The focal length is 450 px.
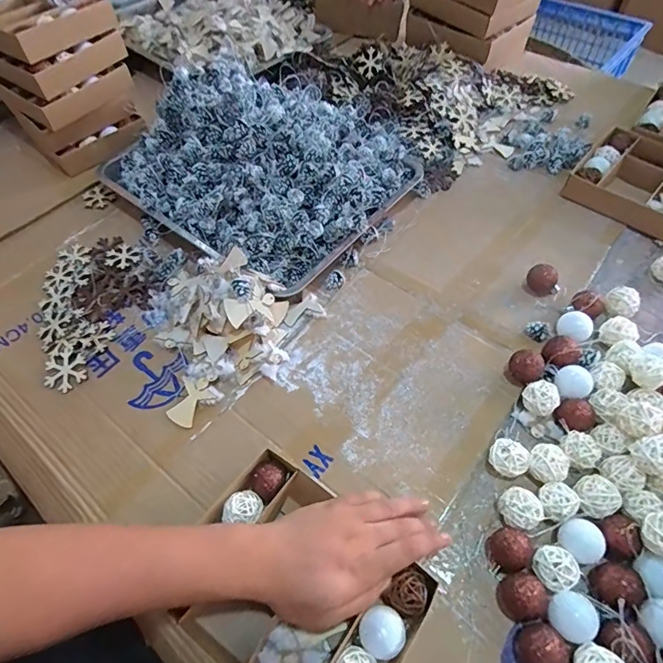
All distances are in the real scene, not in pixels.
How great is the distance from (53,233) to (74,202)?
0.069 metres

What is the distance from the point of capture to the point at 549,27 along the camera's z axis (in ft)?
5.799

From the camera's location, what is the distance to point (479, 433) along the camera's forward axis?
50.0 cm

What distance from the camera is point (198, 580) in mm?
346

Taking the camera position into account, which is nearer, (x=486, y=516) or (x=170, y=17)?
(x=486, y=516)

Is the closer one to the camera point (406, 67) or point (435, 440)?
point (435, 440)

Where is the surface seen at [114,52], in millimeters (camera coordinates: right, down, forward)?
(-353, -453, 727)

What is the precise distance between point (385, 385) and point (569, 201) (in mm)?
441

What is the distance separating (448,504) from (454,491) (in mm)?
15

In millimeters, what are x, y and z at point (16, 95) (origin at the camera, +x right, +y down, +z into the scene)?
(-495, -370, 700)

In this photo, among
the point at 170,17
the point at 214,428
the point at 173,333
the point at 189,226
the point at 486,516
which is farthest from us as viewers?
the point at 170,17

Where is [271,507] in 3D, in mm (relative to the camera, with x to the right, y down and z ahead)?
(-59, 174, 442)

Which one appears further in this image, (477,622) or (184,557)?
(477,622)

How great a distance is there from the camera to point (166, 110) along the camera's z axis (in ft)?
2.199

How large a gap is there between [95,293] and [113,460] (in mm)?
245

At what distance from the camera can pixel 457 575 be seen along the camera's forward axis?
0.432 m

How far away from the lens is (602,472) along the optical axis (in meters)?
0.457

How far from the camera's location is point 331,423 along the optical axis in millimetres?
516

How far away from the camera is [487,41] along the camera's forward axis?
0.853m

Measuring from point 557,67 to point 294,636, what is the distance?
3.408 ft

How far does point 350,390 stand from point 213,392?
0.542ft

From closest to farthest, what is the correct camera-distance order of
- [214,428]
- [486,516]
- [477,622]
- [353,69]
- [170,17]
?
[477,622]
[486,516]
[214,428]
[353,69]
[170,17]

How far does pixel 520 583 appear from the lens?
0.407 m
